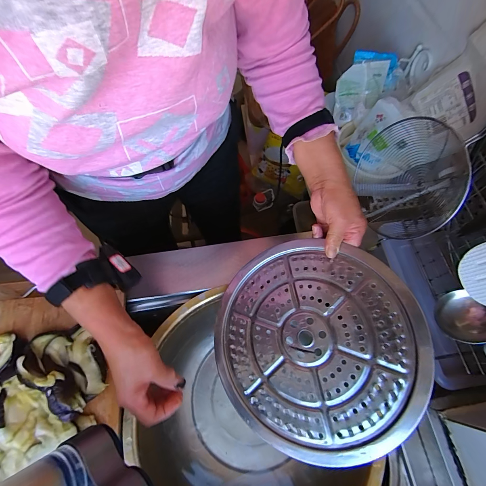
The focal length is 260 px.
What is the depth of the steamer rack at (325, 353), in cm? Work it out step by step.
Edges: (321, 239), (321, 467)
Physical size ≈ 31.8 cm
Size in the image = 467 - 239 = 228 px
Distance from the camera = focal length · physical size / size in the image = 260 · 31.8 / 228 = 36.3 cm
